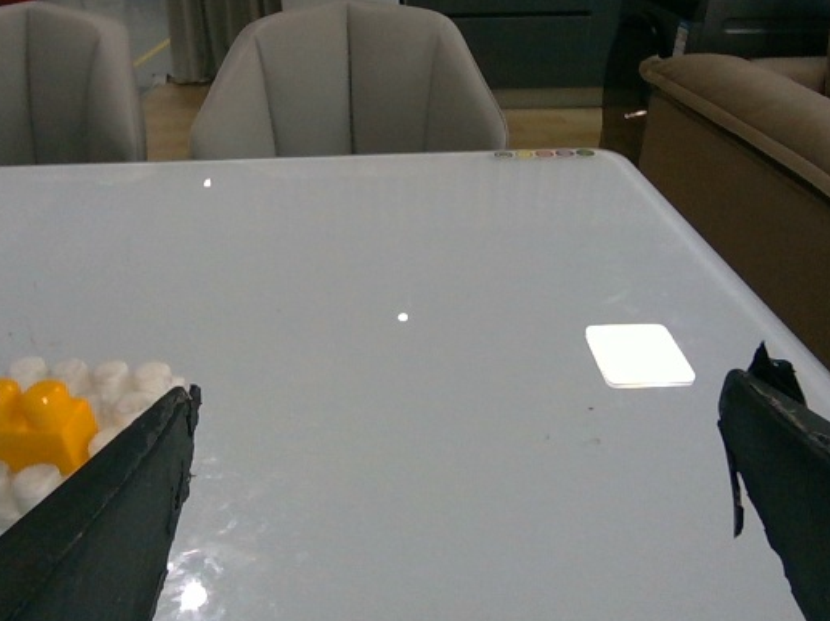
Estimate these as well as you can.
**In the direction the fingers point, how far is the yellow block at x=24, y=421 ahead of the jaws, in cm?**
Approx. 20.3 cm.

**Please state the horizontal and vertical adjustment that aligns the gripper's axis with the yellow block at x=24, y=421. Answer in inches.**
The alignment correction needed for the yellow block at x=24, y=421 in the end effector's frame is 8.8 in left and 8.4 in down.

